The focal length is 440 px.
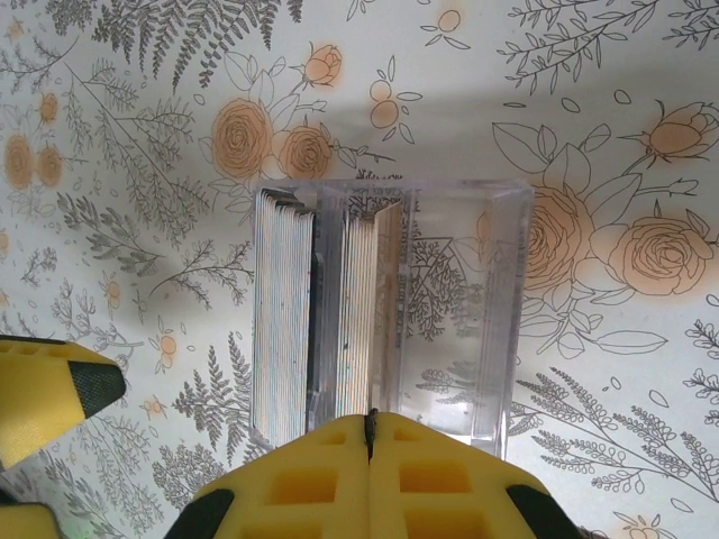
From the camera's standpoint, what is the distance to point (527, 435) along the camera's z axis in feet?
0.55

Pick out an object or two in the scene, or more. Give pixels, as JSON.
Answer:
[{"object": "clear acrylic rack", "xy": [449, 303]}]

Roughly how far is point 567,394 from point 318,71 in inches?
6.68

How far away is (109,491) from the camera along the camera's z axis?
0.30 m

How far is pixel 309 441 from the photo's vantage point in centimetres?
7.7

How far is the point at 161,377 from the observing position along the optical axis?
26.6 centimetres

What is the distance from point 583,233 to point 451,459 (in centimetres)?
11.3

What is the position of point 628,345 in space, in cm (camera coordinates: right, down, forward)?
(9.2, 2.6, 15.0)

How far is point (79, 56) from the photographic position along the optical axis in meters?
0.28

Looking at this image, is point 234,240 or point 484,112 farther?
point 234,240

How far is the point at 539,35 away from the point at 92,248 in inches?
11.19

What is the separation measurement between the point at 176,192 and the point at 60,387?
0.372 ft

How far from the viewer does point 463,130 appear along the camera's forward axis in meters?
0.17

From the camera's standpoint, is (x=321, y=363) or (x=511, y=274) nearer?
(x=321, y=363)

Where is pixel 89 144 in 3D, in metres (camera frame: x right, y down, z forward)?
(-0.176, -0.080, 0.279)

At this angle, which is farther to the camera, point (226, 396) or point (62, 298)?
point (62, 298)

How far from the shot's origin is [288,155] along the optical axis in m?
0.21

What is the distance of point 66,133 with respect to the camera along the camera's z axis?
0.29 meters
